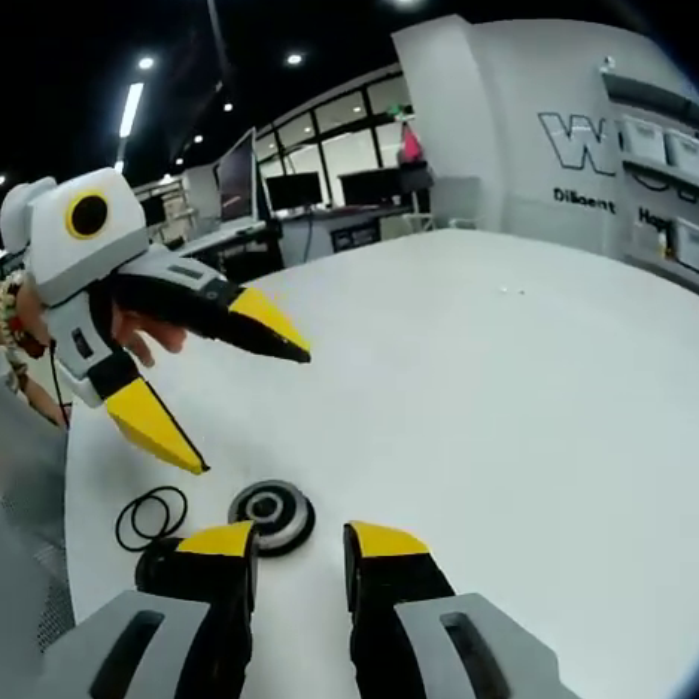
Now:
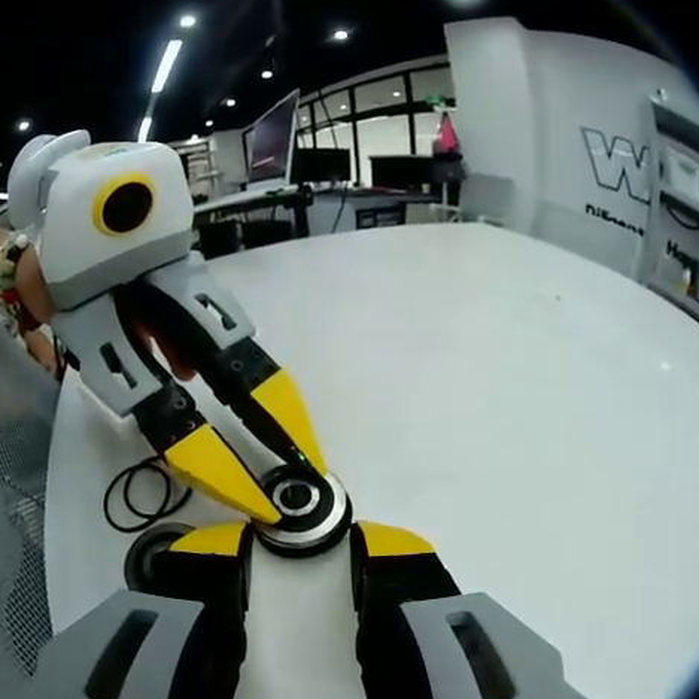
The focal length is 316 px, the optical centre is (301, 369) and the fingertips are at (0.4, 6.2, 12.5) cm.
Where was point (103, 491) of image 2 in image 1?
[114, 520]
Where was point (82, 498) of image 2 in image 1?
[97, 527]
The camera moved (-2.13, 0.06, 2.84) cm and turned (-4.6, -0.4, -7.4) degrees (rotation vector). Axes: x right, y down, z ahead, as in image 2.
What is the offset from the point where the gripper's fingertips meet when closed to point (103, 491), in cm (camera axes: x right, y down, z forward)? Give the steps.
Same point in image 1: (114, 520)
Lens distortion: too large to triangulate
Depth by eye ≈ 14.7 cm
Right of the camera ≈ -11.5 cm
Down from the camera ≈ 7.1 cm
Offset = (right, down, depth) - fingertips = (-11.5, 7.1, 14.7) - (0.4, 6.2, 12.5) = (-11.9, 0.9, 2.2) cm
Would closing now pinch that exact spot? no
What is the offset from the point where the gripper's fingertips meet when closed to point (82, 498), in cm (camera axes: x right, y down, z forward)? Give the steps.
Same point in image 1: (97, 527)
Lens distortion: too large to triangulate
Depth by eye ≈ 14.1 cm
Right of the camera ≈ -12.9 cm
Down from the camera ≈ 7.6 cm
Offset = (right, down, depth) - fingertips = (-12.9, 7.6, 14.1) - (0.4, 6.2, 12.5) = (-13.3, 1.4, 1.6) cm
Would closing now pinch that exact spot? no
